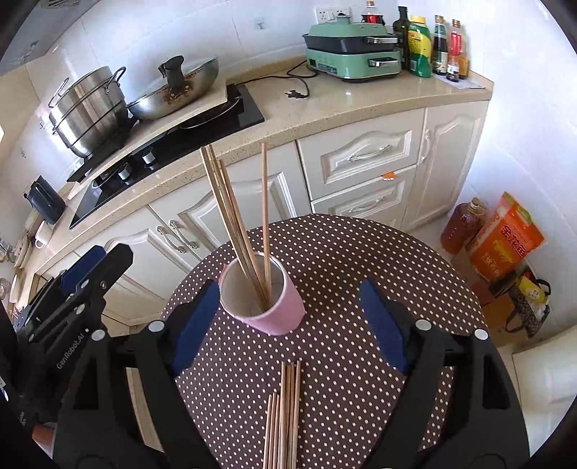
Query: At which pixel can you see a round brown dotted table, and how far away, in inches?
Result: <361, 260>, 13.0 inches
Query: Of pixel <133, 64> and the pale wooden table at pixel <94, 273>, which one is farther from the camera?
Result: There isn't a pale wooden table in this view.
Query: At which pixel can you see an oil bottle, and how far away, in inches?
Result: <465, 224>, 30.6 inches
Query: depth of pixel <460, 201>
Result: 35.4 inches.
Query: I want the one farther from the camera, pixel <334, 177> or the pink cup.
Result: Pixel <334, 177>.
